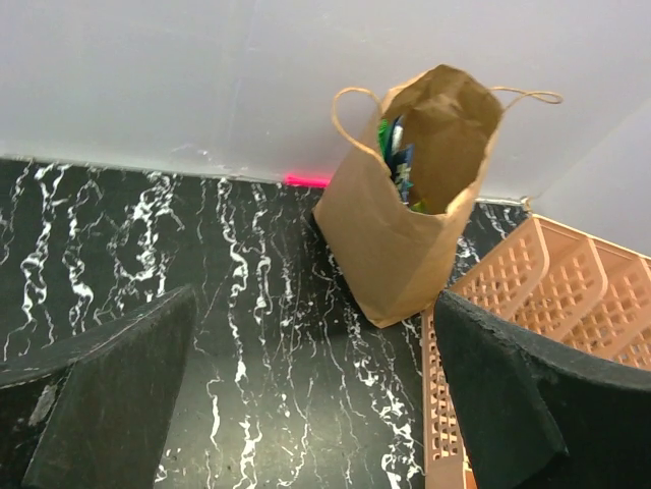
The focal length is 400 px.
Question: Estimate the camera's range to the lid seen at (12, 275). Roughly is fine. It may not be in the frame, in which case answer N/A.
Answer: N/A

Question: What's the as-the-crow-flies distance from the spot at (532, 186) to the spot at (282, 133)? Roughly is fine.
Answer: 26 in

Question: How far away from the viewer does the spot at (478, 121) sit? Roughly is fine.
Answer: 23 in

